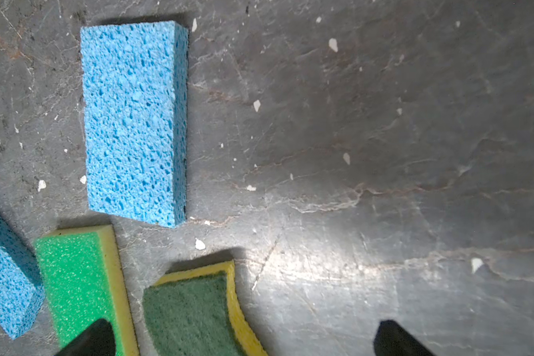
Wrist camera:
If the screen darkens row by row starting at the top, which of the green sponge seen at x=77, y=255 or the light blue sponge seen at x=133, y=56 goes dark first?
The light blue sponge.

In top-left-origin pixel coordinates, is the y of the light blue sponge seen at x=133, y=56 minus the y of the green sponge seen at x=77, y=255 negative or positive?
Negative.

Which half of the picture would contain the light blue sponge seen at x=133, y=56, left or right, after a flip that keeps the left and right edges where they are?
Left.

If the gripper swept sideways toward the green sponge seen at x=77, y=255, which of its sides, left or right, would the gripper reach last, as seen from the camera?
Left.

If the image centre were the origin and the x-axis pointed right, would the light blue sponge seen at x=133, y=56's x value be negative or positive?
Negative.

